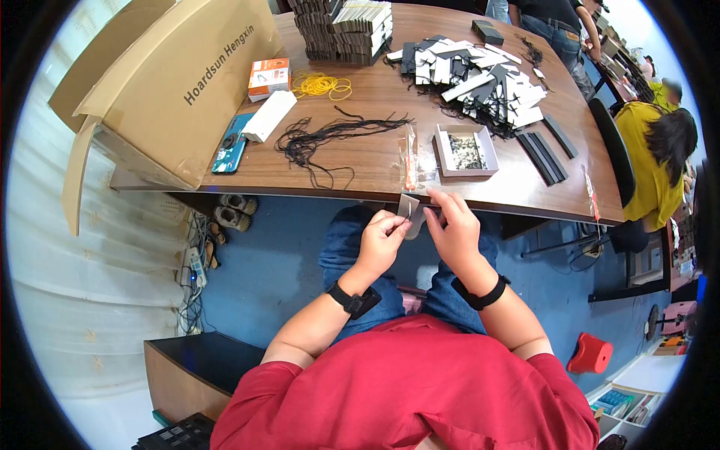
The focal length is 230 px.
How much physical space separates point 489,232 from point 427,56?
3.188 ft

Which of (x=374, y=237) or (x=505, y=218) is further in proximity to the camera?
(x=505, y=218)

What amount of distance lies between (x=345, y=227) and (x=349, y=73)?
0.378m

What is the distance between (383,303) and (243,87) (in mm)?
627

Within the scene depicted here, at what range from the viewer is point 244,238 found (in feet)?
3.846

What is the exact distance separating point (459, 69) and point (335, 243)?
496 mm

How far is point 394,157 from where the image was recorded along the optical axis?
1.314ft

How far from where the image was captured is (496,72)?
1.225 feet

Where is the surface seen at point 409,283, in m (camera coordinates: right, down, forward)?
(0.225, 0.295, 1.005)

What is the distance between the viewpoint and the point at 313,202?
122.0 centimetres

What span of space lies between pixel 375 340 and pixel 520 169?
0.408m

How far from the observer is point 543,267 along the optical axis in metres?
0.987

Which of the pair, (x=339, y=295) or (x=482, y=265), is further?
(x=339, y=295)

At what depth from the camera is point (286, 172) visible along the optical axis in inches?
16.12

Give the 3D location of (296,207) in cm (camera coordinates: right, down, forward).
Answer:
(-33.9, -5.8, 121.3)

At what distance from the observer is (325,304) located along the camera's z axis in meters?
0.359

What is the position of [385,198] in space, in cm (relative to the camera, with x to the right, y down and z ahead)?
(4.3, -3.3, 38.7)

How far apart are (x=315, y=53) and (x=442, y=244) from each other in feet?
1.830

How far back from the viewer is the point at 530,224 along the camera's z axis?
0.975 meters

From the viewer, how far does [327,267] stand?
52.6 cm

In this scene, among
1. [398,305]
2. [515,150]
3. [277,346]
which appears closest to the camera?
[277,346]

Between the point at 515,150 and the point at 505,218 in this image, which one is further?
the point at 505,218

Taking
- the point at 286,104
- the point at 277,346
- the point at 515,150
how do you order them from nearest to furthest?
the point at 277,346 < the point at 515,150 < the point at 286,104
